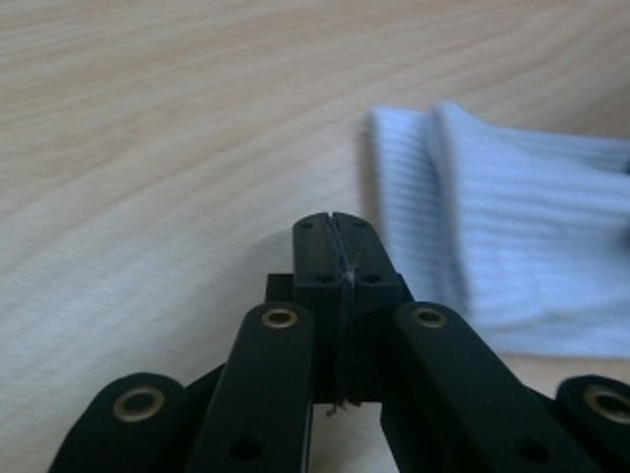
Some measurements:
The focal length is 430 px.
[INFO] point x=536, y=69 z-depth: 159 millimeters.
[INFO] dist point x=191, y=267 to point x=132, y=328: 20 millimeters.
[INFO] closer to viewer point x=191, y=267 vs point x=56, y=448: Point x=56, y=448.
[INFO] farther item, point x=373, y=302 vs point x=132, y=328: Point x=132, y=328.
[INFO] point x=359, y=251 depth: 86 millimeters.
